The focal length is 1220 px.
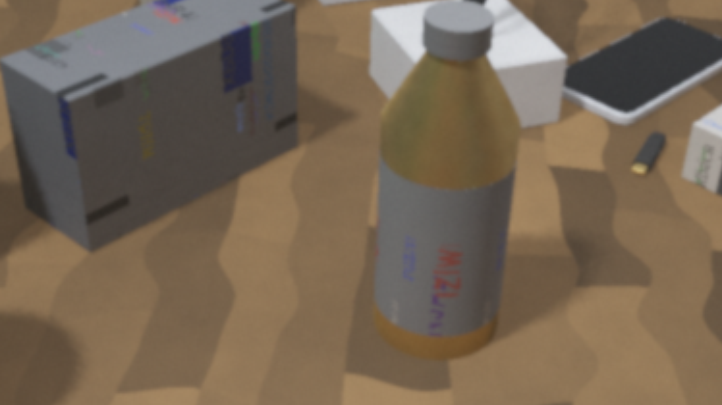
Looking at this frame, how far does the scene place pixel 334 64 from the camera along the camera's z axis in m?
0.829

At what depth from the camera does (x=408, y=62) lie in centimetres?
74.5

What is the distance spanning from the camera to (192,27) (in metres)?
0.663

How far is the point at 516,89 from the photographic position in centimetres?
74.5

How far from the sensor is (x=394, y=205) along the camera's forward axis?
0.547 m

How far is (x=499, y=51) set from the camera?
0.745 metres

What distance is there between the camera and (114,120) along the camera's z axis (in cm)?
62.4

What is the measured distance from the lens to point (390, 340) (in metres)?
0.591
